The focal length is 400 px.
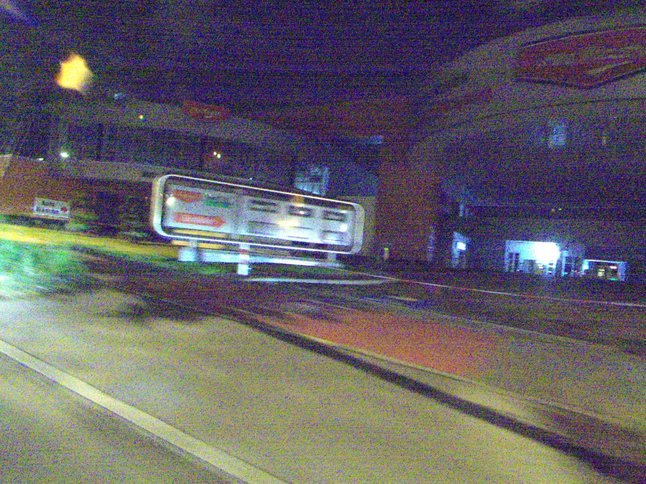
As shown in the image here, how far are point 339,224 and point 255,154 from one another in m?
31.2

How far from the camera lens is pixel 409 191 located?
4249 centimetres

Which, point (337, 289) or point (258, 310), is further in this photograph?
point (337, 289)

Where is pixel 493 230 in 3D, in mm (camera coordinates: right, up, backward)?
(22439, 1398, -51012)

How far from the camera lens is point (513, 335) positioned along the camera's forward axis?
7.36m

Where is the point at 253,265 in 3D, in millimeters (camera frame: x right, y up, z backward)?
(-2553, -826, -14894)

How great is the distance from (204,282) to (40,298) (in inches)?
153

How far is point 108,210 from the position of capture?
43523mm

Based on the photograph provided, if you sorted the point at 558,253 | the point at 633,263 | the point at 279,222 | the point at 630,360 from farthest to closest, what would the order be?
1. the point at 633,263
2. the point at 558,253
3. the point at 279,222
4. the point at 630,360

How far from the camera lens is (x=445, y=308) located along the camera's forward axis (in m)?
9.81

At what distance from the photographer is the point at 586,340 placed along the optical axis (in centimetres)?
754

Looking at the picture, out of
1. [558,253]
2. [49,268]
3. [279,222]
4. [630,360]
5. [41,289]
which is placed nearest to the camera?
[630,360]

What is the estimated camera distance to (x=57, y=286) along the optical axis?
25.8ft

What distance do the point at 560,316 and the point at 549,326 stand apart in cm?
163

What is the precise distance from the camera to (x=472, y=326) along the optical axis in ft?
26.0

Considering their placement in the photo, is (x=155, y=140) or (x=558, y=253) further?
(x=558, y=253)

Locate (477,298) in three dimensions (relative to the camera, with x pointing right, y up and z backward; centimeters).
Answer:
(482, -169, -1208)

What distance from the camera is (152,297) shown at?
25.5 feet

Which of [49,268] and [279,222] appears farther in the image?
[279,222]

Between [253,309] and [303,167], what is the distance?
43.3 metres

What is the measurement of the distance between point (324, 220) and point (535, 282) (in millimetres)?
11912

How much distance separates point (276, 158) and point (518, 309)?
35.9m

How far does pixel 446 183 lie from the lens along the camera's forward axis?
4783 cm
